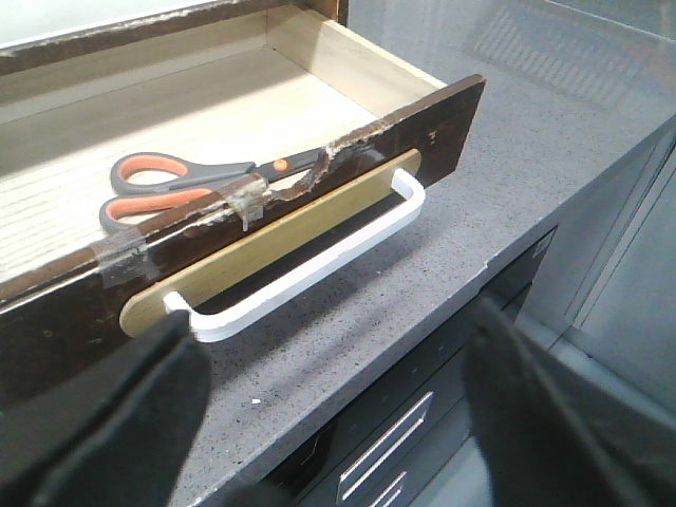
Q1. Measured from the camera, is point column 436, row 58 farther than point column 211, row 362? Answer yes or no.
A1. yes

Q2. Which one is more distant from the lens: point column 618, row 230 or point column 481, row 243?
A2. point column 618, row 230

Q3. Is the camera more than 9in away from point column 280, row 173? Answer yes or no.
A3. yes

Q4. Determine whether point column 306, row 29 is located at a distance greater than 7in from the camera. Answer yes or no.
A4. yes

